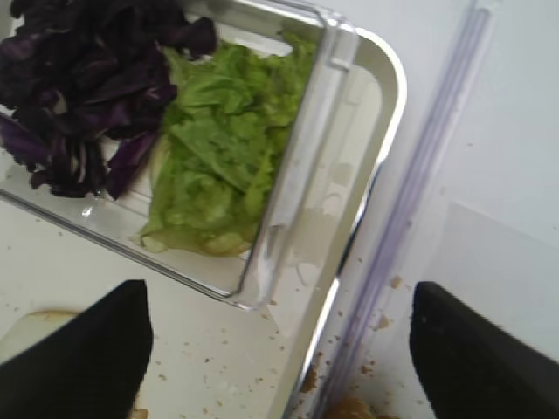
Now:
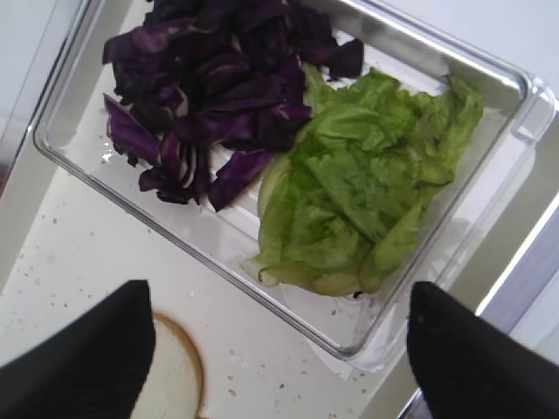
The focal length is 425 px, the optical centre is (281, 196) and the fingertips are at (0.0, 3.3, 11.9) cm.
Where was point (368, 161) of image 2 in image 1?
[228, 121]
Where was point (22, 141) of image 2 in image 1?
out of view
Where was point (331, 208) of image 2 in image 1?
[206, 171]
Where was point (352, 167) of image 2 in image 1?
[213, 128]
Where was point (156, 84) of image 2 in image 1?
[34, 89]
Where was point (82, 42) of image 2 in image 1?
out of view
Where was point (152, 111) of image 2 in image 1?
[34, 114]
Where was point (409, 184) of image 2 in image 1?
[260, 131]
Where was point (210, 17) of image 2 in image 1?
[65, 18]
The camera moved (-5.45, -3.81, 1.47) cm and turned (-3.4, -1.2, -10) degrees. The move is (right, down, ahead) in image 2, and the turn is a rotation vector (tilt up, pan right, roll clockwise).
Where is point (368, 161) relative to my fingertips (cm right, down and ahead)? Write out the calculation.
In image 1: (228, 121)
Lens distortion: small
Corrected for the turn = (228, 121) rotated by (3.4, 1.2, 10) degrees = (253, 88)
Parallax in x = 253 − 368 = -115 px
Pixels from centre = 253 − 281 = -28 px
Depth = (focal length × move right − pixels from centre × move ahead) / parallax = (425 × (-5.45) − (-28) × 1.47) / (-115) = (-2316.25 − (-41.16)) / (-115) = -2275.09 / (-115) = 19.8 cm
Right of the camera = (x − centre x) × depth / focal length = (368 − 281) × 19.8 / 425 = 4.1 cm
Down from the camera = (y − centre y) × depth / focal length = (161 − 196) × 19.8 / 425 = -1.6 cm
From the fingertips = (right, down, depth) − fingertips = (4.1, -1.6, 19.8) − (0.0, 3.3, 11.9) = (4.1, -4.9, 7.9) cm
Between the fingers? no
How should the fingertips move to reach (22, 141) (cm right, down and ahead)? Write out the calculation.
In image 1: out of view, so can't triangulate
Estimated depth ≈ 25.2 cm
Right of the camera ≈ -15.2 cm
Down from the camera ≈ -3.2 cm
From the fingertips = (right, down, depth) − fingertips = (-15.2, -3.2, 25.2) − (0.0, 3.3, 11.9) = (-15.2, -6.5, 13.3) cm
Between the fingers? no
